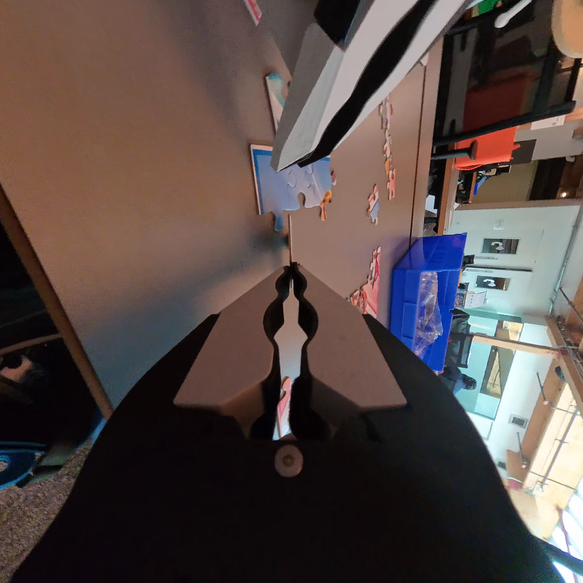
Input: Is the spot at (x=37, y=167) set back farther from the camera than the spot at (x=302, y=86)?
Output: no
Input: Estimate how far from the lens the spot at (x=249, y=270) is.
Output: 150 mm
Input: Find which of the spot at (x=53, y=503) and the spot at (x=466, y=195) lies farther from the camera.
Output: the spot at (x=466, y=195)
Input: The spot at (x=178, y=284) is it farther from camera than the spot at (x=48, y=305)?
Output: yes
